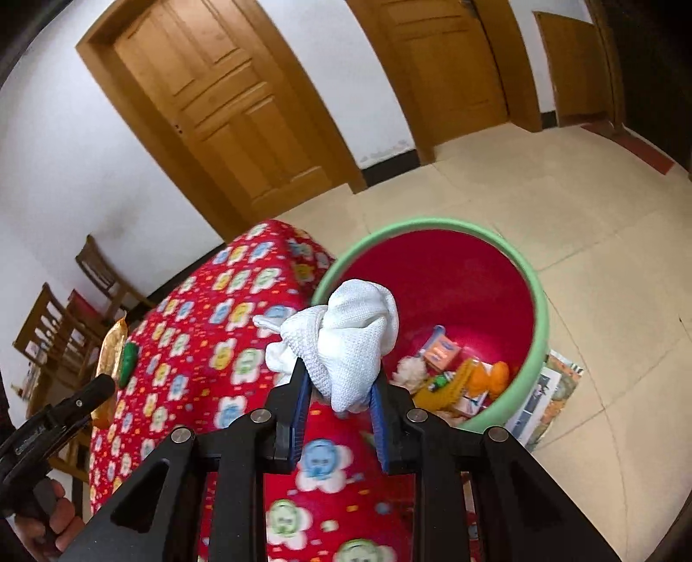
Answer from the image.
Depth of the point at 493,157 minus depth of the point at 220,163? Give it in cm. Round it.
about -27cm
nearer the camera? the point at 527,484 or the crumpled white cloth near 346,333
the point at 527,484
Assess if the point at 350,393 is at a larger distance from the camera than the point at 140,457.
no
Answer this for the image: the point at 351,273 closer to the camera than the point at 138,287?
yes
